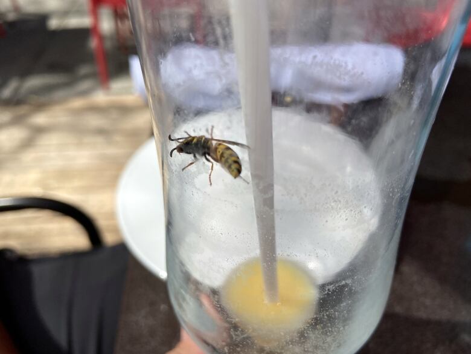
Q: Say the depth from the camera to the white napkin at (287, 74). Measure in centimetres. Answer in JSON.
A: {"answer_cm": 56.1}
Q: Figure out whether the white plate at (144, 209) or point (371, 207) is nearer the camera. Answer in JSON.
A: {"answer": "point (371, 207)"}
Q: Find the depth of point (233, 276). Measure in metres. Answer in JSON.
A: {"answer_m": 0.467}
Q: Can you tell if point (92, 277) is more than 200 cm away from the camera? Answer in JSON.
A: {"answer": false}
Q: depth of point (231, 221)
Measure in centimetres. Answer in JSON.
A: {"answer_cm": 45.4}
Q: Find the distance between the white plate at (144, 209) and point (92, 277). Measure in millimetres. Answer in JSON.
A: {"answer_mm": 193}
